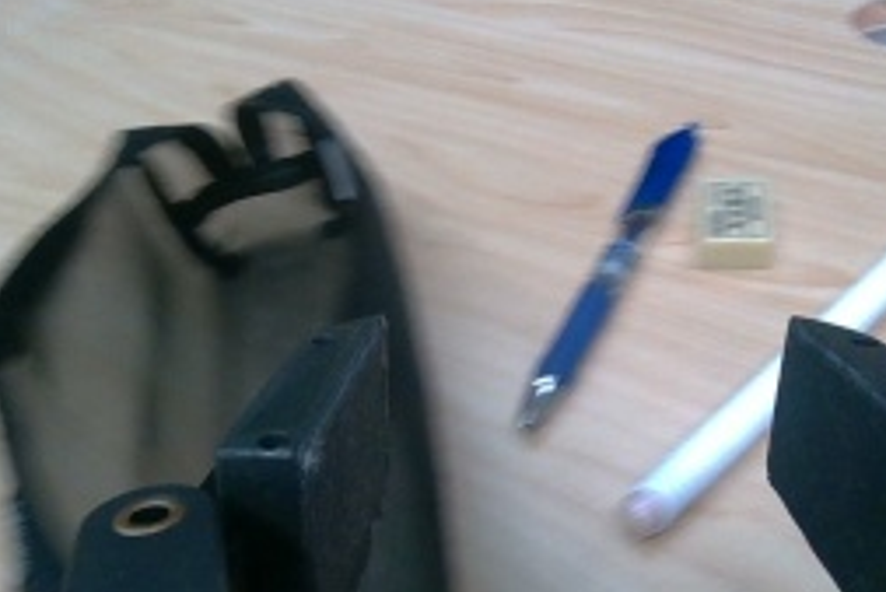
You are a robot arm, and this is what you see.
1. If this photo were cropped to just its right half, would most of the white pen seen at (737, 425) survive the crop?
Yes.
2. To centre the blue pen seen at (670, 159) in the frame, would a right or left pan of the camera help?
Right.
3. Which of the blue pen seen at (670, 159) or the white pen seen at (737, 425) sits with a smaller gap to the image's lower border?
The white pen.
